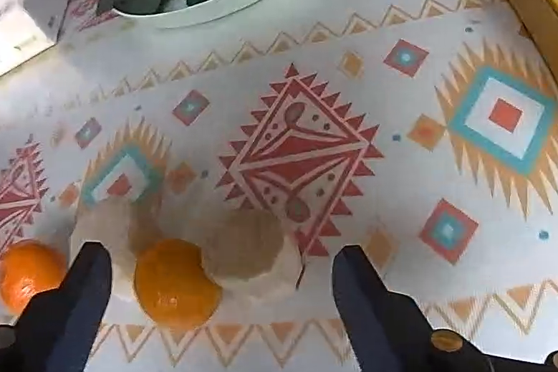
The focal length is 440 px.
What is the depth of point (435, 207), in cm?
14.3
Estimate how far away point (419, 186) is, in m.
0.151
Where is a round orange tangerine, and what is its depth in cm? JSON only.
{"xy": [175, 293], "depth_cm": 13.6}
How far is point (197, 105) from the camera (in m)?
0.228
